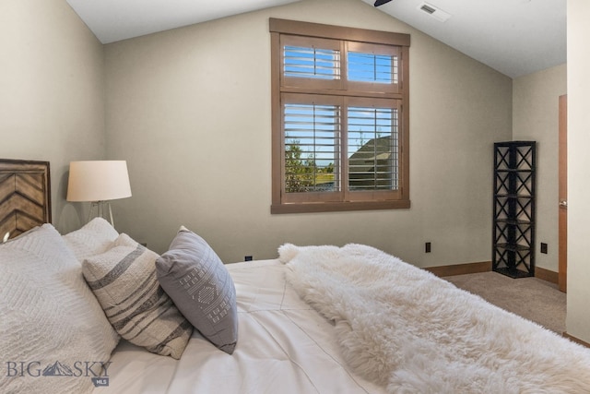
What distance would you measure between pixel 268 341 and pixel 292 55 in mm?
3022

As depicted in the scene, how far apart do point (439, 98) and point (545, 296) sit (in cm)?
227

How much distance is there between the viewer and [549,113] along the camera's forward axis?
3.81 m

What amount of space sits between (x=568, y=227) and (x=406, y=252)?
172cm

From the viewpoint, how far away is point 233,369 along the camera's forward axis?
1066 mm

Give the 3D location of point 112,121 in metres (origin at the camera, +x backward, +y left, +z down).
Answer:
(-3.16, 1.61, -0.66)

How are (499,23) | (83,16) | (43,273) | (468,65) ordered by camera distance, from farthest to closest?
1. (468,65)
2. (499,23)
3. (83,16)
4. (43,273)

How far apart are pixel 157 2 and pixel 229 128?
3.81 ft

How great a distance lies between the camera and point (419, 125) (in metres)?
3.97

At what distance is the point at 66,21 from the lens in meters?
2.35

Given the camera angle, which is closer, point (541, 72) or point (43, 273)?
point (43, 273)

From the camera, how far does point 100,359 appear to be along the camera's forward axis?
1.03 meters

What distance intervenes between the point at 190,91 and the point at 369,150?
1.88 m

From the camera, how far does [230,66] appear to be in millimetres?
3393

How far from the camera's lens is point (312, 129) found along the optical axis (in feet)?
11.9

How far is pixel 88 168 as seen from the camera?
225cm

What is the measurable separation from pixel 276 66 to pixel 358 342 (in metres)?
2.97

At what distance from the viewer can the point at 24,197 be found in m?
1.72

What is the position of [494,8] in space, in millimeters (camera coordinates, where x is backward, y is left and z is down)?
(-3154, -1747, -1646)

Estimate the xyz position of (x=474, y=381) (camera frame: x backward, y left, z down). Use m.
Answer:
(-0.88, -0.44, 0.45)

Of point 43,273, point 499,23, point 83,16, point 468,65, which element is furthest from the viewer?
point 468,65

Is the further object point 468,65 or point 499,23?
point 468,65

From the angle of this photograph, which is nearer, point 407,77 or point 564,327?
point 564,327
